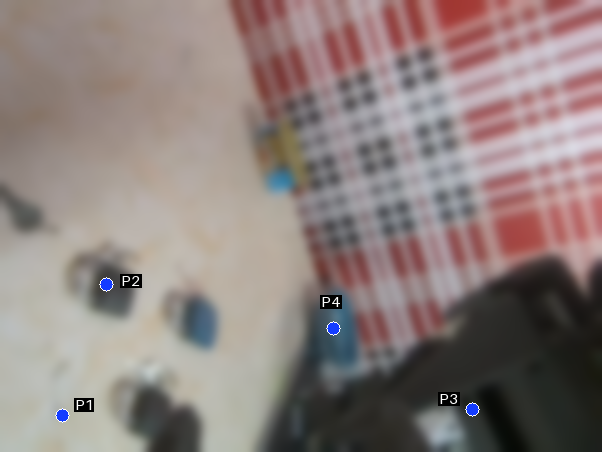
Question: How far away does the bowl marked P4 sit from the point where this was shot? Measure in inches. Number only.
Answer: 26.2

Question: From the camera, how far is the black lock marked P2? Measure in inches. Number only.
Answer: 12.8

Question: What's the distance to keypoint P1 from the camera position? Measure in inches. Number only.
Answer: 11.3

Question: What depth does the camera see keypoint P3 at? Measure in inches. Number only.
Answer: 7.4

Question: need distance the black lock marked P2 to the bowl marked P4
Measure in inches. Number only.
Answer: 15.9

